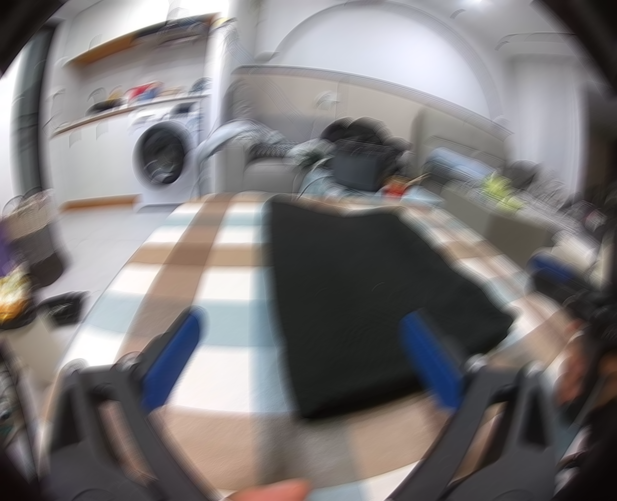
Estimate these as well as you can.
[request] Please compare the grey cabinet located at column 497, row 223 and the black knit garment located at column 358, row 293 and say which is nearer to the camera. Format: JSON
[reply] {"value": "black knit garment"}
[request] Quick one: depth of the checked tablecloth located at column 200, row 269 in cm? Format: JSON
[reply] {"value_cm": 31.2}
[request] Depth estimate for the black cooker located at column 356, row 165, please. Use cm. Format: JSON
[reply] {"value_cm": 106.0}
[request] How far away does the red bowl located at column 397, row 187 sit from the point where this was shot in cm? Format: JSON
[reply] {"value_cm": 112.7}
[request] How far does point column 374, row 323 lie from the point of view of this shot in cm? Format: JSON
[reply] {"value_cm": 22.9}
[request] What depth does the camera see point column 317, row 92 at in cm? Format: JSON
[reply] {"value_cm": 237.5}
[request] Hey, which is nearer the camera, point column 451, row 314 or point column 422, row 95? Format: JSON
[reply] {"value": "point column 451, row 314"}
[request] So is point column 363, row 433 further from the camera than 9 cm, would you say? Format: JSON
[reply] {"value": true}
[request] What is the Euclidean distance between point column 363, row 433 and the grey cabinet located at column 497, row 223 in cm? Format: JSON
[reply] {"value_cm": 86.7}
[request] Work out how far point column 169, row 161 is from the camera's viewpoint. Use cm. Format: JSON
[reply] {"value_cm": 175.3}
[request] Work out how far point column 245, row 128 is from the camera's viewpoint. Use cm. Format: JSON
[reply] {"value_cm": 156.6}
